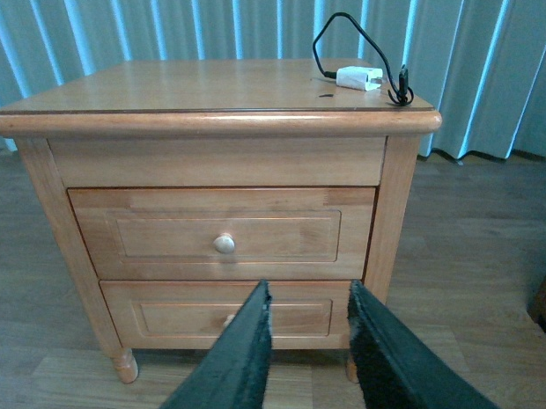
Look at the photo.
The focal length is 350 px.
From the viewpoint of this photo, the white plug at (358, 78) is 43.9 centimeters away.
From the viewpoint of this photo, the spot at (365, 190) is 41.5 centimeters away.
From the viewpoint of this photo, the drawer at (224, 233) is 44.6 centimeters away.
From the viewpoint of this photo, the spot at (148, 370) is 65.3 centimeters away.
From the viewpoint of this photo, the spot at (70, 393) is 61.6 centimeters away.
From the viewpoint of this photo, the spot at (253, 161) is 39.4 centimeters away.
